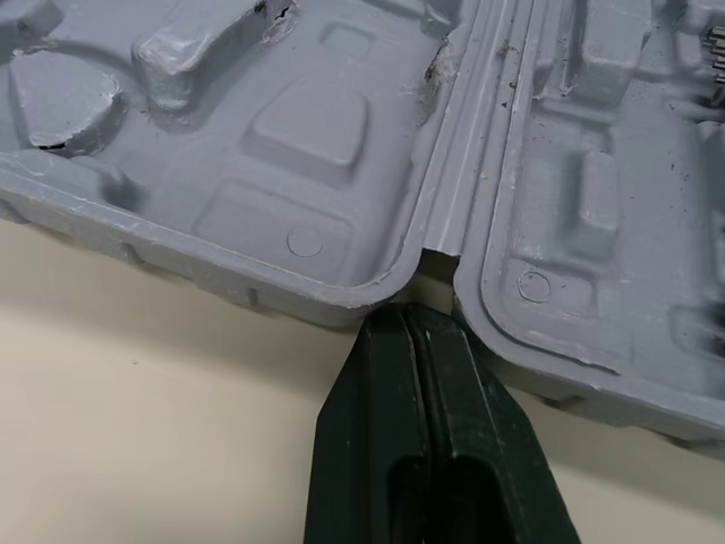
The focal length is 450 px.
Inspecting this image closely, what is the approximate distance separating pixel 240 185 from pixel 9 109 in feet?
0.18

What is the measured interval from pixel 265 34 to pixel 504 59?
6.5 cm

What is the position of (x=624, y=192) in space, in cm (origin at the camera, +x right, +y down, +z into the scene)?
(6.8, -2.2, 11.7)

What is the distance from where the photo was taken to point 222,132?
0.360 feet

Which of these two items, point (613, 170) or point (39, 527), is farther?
point (613, 170)

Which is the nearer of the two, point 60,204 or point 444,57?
point 60,204

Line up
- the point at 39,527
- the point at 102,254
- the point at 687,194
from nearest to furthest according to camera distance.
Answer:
the point at 39,527 → the point at 102,254 → the point at 687,194

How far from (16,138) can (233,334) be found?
6.4cm

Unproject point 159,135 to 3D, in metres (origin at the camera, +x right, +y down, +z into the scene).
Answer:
(-0.049, -0.033, 0.106)

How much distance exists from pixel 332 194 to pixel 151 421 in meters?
0.06

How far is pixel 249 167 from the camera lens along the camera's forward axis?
4.18 inches

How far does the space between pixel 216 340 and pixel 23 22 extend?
0.09 metres

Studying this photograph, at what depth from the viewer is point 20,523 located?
0.244ft

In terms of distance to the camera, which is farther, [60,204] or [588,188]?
[588,188]

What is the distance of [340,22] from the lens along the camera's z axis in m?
0.14

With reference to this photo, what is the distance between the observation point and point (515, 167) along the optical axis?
0.09 metres

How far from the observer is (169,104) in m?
0.10

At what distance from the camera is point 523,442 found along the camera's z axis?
0.06 metres

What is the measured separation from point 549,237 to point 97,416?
0.10 m

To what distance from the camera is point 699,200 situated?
11.5 cm

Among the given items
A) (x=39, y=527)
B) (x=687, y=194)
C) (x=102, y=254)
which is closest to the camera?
(x=39, y=527)

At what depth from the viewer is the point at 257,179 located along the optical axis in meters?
0.10

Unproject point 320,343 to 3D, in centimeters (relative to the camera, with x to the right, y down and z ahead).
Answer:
(-1.0, 1.5, 9.4)
